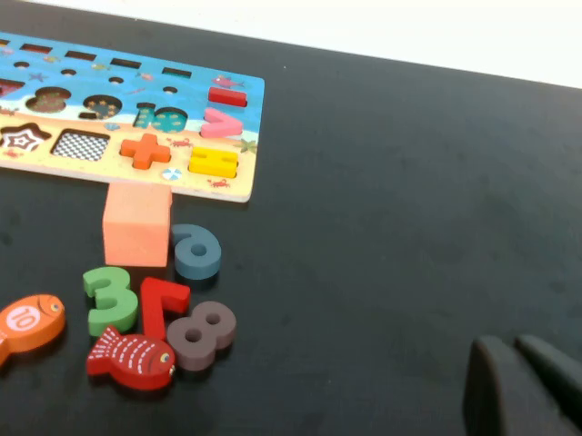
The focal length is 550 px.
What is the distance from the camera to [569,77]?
0.638m

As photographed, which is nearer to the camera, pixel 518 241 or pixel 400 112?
pixel 518 241

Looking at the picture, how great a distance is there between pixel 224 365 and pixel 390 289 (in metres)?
0.109

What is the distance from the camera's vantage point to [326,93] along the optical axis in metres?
0.478

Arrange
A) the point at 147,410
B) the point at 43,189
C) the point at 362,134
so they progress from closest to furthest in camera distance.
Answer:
the point at 147,410
the point at 43,189
the point at 362,134

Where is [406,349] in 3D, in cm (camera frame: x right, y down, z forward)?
(6.2, 6.4, 28.2)

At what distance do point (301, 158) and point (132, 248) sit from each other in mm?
157

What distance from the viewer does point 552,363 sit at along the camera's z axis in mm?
97

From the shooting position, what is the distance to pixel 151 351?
23.9 centimetres

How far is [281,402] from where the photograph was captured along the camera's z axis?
0.247m

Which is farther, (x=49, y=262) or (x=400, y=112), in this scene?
(x=400, y=112)

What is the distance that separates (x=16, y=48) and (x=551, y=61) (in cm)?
54.9

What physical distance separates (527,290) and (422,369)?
10.2 cm

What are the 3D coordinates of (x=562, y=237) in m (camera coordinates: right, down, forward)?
(0.189, 0.009, 0.377)

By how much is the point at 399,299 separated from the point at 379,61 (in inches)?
12.40

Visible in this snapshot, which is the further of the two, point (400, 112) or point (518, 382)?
point (400, 112)

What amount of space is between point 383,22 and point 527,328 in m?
0.395

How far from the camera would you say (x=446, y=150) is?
1.438 ft

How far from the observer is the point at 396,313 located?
0.299 meters

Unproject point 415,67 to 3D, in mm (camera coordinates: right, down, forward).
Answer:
(130, -156, 548)

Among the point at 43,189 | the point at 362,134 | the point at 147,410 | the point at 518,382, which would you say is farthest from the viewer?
the point at 362,134

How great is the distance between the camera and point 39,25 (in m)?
0.483

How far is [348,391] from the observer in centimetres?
25.8
